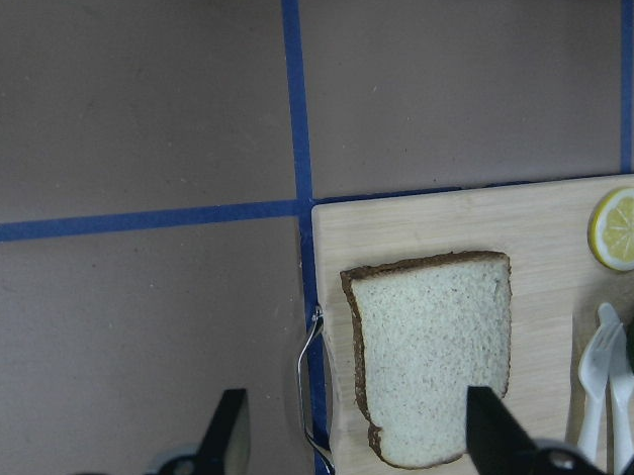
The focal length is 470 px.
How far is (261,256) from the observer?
0.288 m

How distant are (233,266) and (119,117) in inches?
4.14

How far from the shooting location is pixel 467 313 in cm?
29.4

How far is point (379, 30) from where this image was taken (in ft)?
0.931

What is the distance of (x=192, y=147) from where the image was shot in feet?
0.887

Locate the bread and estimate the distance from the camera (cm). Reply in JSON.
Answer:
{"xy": [432, 354], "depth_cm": 29.4}

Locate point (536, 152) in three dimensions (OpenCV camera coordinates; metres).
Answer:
(0.151, -0.059, 0.318)

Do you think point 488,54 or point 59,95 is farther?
point 488,54

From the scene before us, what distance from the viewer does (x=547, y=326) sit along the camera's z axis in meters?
0.324

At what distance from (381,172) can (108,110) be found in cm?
16.3

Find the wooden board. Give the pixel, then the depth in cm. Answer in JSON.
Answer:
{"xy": [440, 222], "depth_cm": 29.6}

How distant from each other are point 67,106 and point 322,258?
164 millimetres

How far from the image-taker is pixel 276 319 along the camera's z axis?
0.971ft

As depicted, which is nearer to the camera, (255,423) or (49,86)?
(49,86)

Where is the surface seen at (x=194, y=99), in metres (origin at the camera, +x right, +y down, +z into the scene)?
(-0.070, -0.079, 0.267)

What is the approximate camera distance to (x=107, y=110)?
0.258 meters

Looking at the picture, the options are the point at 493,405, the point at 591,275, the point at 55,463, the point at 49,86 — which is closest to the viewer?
the point at 493,405

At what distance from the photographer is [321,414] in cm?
31.0

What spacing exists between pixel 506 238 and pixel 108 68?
0.857 ft
